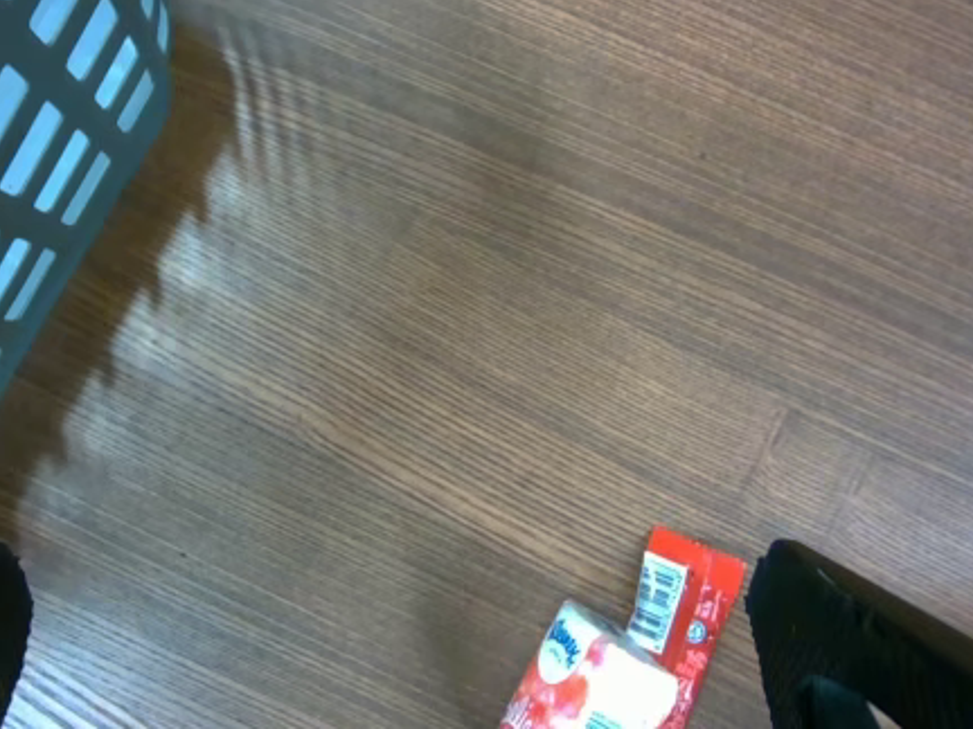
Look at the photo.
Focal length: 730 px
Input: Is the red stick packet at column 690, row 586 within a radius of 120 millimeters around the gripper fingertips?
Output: No.
